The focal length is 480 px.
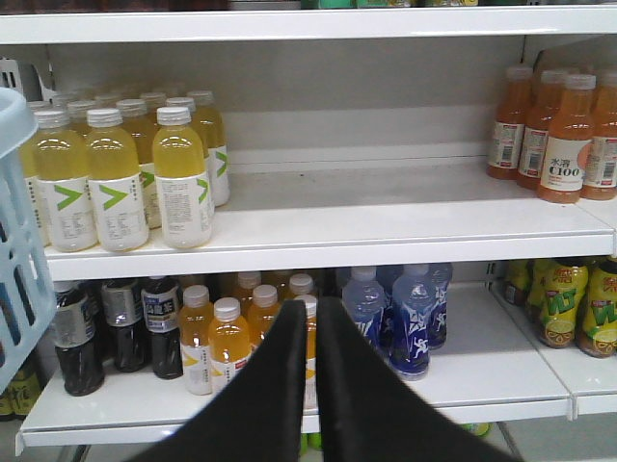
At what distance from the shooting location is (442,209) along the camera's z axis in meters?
0.77

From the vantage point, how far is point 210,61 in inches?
33.73

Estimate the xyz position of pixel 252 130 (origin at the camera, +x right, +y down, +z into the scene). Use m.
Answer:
(-0.103, -0.165, 0.920)

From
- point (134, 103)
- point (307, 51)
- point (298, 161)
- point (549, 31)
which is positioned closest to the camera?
point (549, 31)

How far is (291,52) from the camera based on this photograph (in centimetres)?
85.7

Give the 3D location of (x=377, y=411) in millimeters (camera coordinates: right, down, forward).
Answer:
(11, 29, 71)

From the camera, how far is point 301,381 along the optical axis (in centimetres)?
8.6

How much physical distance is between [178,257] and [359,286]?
292mm

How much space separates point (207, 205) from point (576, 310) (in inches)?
27.16

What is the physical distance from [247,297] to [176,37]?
399 mm

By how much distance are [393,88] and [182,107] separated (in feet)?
1.41

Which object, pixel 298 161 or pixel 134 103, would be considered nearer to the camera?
pixel 134 103

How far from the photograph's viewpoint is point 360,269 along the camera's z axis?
73.0 cm

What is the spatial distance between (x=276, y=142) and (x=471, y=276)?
489 mm

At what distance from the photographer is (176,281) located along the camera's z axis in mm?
765

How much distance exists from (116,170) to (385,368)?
1.921 feet

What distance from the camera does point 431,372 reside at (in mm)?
795

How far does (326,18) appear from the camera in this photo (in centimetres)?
54.0

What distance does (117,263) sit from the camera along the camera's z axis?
583mm

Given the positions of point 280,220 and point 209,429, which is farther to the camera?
point 280,220

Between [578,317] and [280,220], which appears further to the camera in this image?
[578,317]

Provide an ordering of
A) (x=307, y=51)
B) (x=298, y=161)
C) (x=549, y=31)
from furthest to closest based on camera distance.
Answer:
(x=298, y=161) → (x=307, y=51) → (x=549, y=31)

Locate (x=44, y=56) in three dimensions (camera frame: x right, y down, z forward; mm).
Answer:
(-447, -275, 828)
